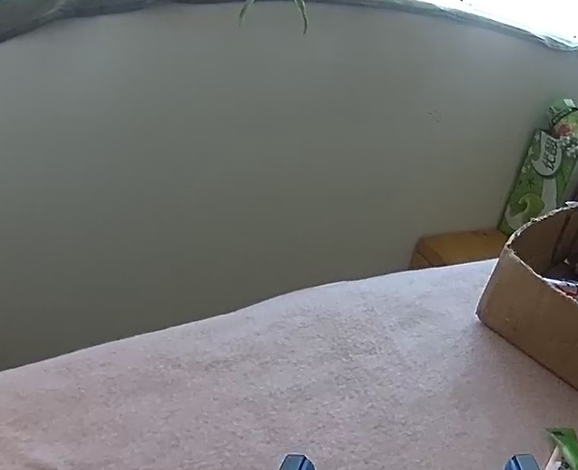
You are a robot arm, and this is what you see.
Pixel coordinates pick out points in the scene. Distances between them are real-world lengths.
Input: For the log: distance between point (301, 340) and point (65, 180)? Tell me briefly.
Output: The 3D distance between point (301, 340) and point (65, 180) comes to 17.3 inches.
Input: Could you check which is nearer to the camera, point (288, 135) or point (549, 170)? Use a full sentence.
Output: Comparing point (288, 135) with point (549, 170), the nearer to the camera is point (288, 135).
Input: For this image, is the camera closer to point (301, 340) or not, when compared with point (405, 196)? True or false?
Output: True.
Input: Along the viewing direction, how far away is point (534, 223)? Tell me briefly.
Output: Measured from the camera, point (534, 223) is 12.7 inches away.
Input: Next: depth of point (493, 222) minus depth of point (65, 180). Use a full sentence.
Output: Subtracting the depth of point (65, 180) from that of point (493, 222) gives 16.0 inches.
Input: Compute the norm of the vector from point (493, 222) to point (549, 170). Use a full sentence.
Output: A string stretched from point (493, 222) to point (549, 170) would measure 7.0 inches.
